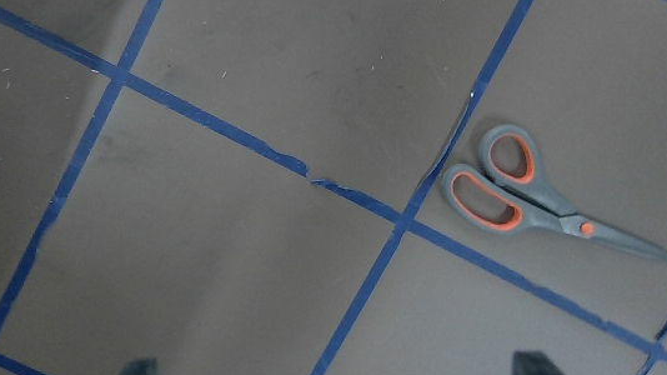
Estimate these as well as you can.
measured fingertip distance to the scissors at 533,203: 33.0 cm
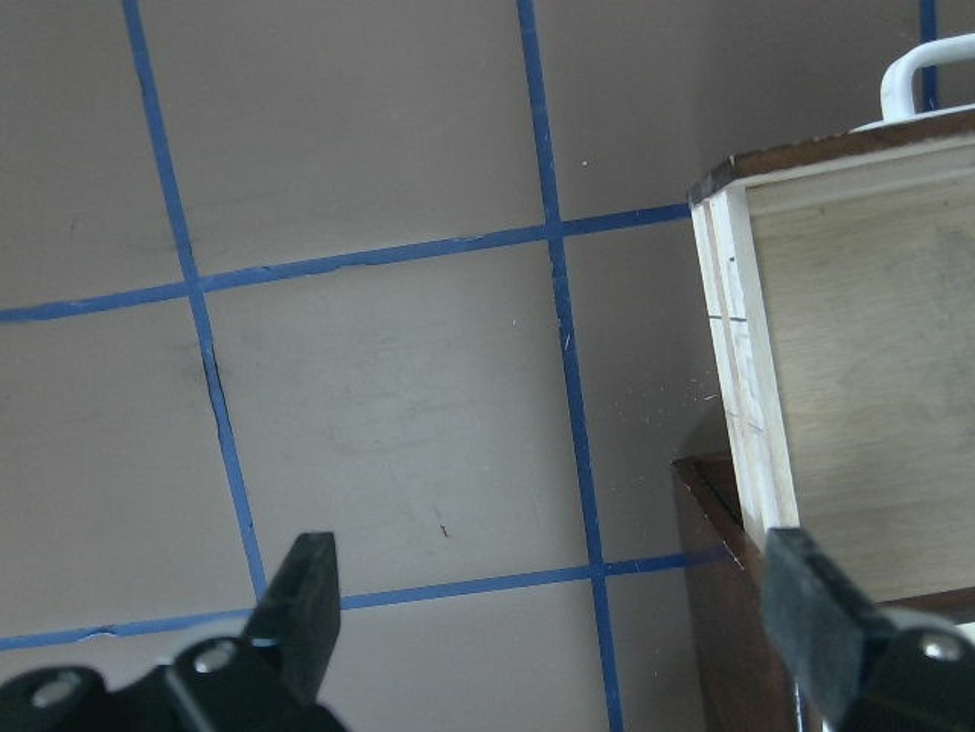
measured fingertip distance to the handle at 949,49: 28.1 cm
